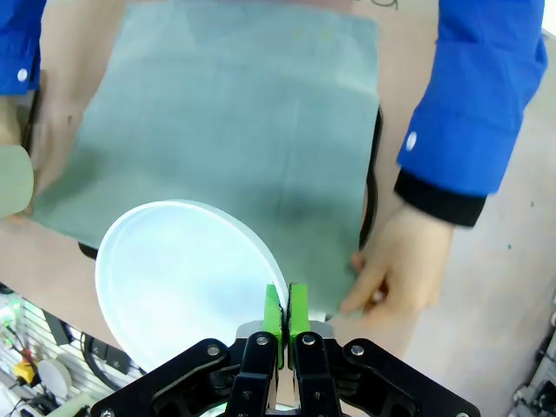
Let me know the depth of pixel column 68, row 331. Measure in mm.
630
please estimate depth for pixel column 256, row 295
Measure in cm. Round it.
15
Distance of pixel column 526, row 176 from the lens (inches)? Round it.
46
